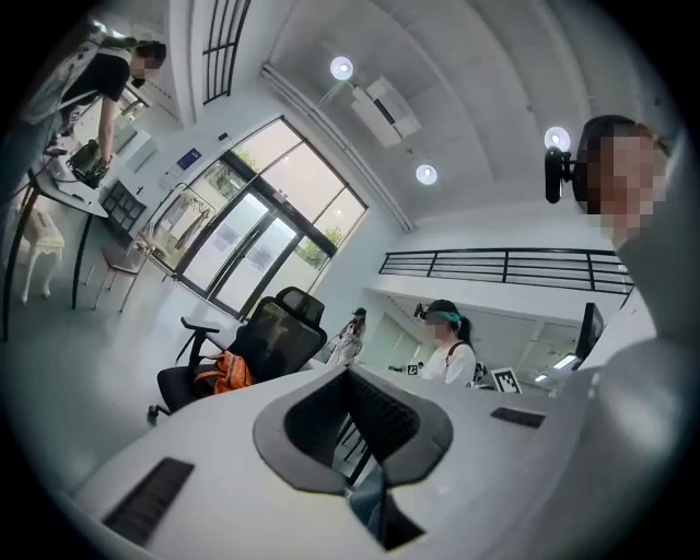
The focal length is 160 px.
Seen from the camera, the spot at <221, 162> lies at a depth of 2.64 m.
In this image, the depth of the spot at <251, 278> is roughly 3.30 m.
A straight line from the spot at <470, 149> to the spot at <383, 330> would be 5.76 m long.
The estimated depth of the spot at <346, 298> from the camera is 4.30 m.
The 3D distance between the spot at <346, 298> and the spot at <221, 162> comes to 4.41 m.
Comparing how far the spot at <207, 184> and the spot at <383, 330> are from the camera, the nearer is the spot at <207, 184>.
The direct distance between the spot at <251, 278> and the spot at <207, 184> works out to 2.28 m.
Seen from the camera, the spot at <470, 149> lies at a depth of 2.93 m.
